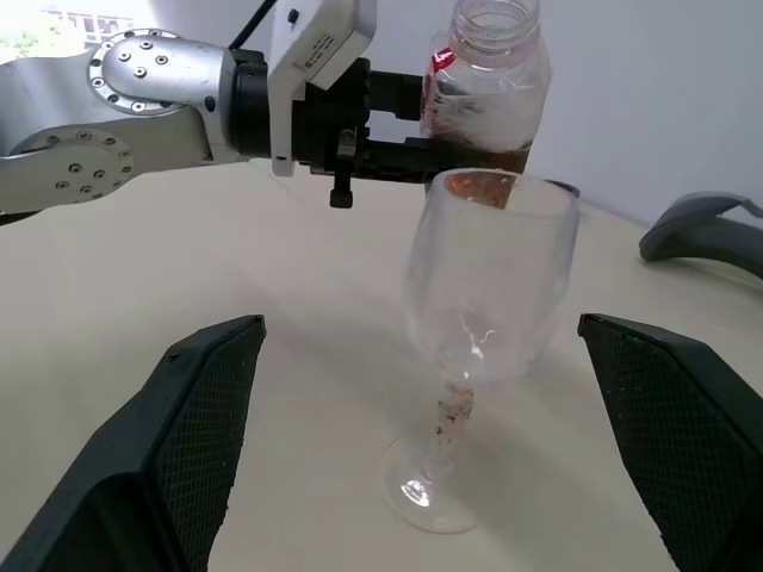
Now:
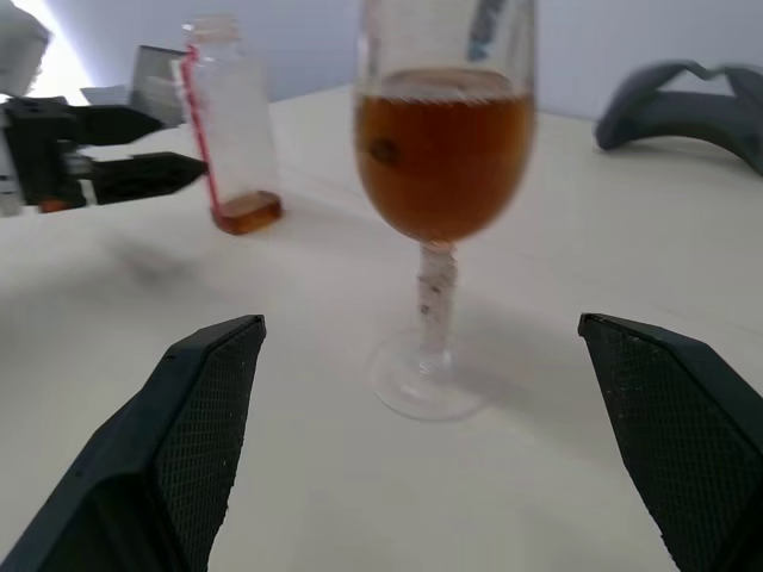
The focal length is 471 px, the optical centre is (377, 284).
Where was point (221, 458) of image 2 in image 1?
on the gripper
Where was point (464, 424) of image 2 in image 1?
[455, 540]
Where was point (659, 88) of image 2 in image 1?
[718, 216]
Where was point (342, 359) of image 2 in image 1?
[356, 445]
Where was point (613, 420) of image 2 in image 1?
on the gripper
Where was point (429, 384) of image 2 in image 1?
[431, 490]
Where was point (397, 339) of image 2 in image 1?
[410, 435]
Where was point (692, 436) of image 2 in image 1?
on the gripper
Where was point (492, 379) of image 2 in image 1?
[490, 498]
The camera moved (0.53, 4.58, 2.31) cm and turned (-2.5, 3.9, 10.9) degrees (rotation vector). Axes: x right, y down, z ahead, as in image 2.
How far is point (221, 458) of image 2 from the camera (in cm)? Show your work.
Same point in image 1: it moves with the camera, so can't triangulate
Depth ≈ 7.6 cm
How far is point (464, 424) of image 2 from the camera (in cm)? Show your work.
Same point in image 1: (455, 540)
Lens distortion: small
Corrected for the turn = (455, 540) rotated by (2.5, -3.9, -10.9) degrees = (465, 496)
Shift in y = 496 − 424 = 72 px
Pixels from centre = 496 − 284 = 212 px
Depth = (focal length × move down − pixels from centre × move ahead) ÷ shift = (471 × 4.58 − 212 × 2.31) ÷ 72 = (2157.18 − 489.72) ÷ 72 = 1667.46 ÷ 72 = 23.2 cm
